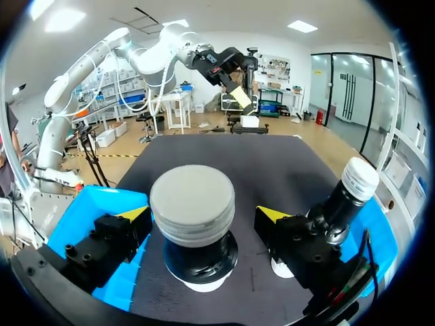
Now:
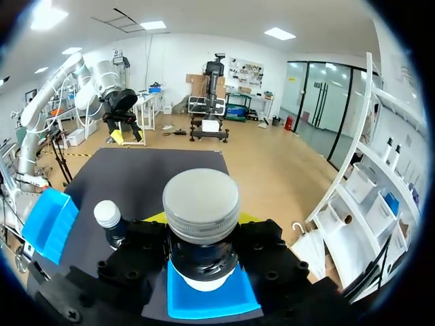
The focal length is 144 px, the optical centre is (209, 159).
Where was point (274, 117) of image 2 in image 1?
[306, 112]
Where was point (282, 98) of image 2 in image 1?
[310, 93]
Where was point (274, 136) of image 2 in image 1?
[307, 130]
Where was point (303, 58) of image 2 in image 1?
[327, 50]
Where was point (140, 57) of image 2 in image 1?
hidden
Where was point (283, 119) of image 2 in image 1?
[313, 114]
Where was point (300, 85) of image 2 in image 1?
[326, 78]
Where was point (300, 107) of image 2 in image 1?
[329, 100]
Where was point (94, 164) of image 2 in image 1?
[156, 152]
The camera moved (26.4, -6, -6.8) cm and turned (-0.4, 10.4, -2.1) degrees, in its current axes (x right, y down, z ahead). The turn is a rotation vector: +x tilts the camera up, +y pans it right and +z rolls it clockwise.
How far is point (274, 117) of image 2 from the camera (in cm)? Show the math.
Match in image 1: (306, 112)
Lens distortion: too large to triangulate
Depth ≈ 388.7 cm
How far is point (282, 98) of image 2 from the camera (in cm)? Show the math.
Match in image 1: (310, 93)
Lens distortion: too large to triangulate
Depth ≈ 409.7 cm
